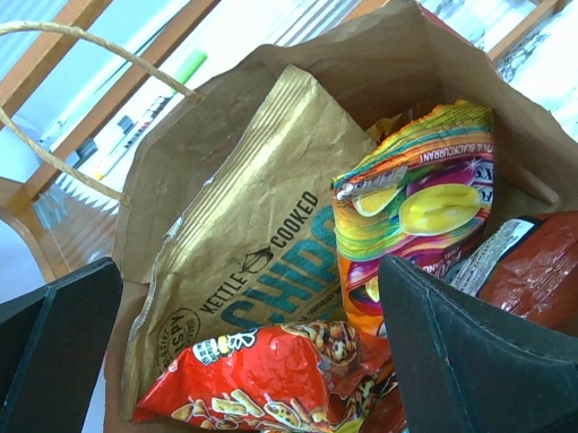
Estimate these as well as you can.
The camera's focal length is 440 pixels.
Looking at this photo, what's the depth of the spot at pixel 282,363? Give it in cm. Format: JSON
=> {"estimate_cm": 21.9}
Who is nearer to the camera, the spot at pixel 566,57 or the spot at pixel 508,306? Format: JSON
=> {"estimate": "spot at pixel 508,306"}
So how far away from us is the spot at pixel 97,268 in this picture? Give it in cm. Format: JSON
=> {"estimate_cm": 12.8}
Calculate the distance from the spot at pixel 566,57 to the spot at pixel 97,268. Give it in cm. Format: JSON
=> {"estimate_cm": 44.9}
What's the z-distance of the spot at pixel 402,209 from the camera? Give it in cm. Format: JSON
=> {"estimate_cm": 25.7}
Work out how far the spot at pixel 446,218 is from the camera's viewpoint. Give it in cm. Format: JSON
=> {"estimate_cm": 26.6}
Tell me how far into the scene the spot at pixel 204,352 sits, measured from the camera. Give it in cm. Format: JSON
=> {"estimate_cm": 23.6}
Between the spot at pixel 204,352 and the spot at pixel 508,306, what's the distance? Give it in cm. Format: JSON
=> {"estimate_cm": 15.0}
